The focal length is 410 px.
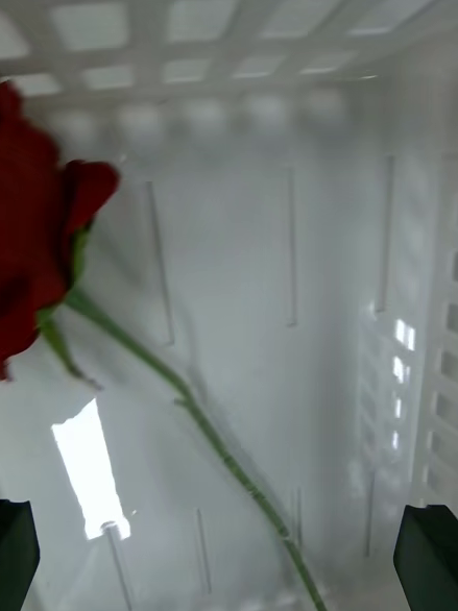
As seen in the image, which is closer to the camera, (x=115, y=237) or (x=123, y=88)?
(x=123, y=88)

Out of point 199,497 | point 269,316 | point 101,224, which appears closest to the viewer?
point 101,224

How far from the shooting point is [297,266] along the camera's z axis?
19.6cm

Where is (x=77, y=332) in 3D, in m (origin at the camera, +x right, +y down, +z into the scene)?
(-0.069, 0.012, 0.185)

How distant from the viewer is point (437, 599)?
0.266 feet

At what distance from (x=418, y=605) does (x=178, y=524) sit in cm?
17.3

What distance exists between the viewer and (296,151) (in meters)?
0.179

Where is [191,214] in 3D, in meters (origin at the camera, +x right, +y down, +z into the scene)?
(-0.016, -0.040, 0.179)

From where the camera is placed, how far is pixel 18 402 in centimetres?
18.9

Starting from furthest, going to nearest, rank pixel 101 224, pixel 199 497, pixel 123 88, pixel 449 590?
pixel 199 497, pixel 101 224, pixel 123 88, pixel 449 590

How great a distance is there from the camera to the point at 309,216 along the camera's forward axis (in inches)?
7.44

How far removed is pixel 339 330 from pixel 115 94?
5.77 inches

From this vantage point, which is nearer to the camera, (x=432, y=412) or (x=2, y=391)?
(x=2, y=391)

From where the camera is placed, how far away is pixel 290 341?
0.207 meters

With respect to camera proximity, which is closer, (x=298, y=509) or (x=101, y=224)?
(x=101, y=224)

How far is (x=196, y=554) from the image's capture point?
24.5cm

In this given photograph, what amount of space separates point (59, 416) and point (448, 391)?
199mm

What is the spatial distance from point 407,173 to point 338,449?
153 mm

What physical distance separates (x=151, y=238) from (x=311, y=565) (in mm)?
237

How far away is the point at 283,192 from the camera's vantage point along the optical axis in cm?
18.3

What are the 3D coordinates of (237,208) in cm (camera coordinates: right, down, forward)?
(0.4, -4.3, 18.1)

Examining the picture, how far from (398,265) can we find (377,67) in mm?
88

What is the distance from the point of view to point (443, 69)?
17.4cm
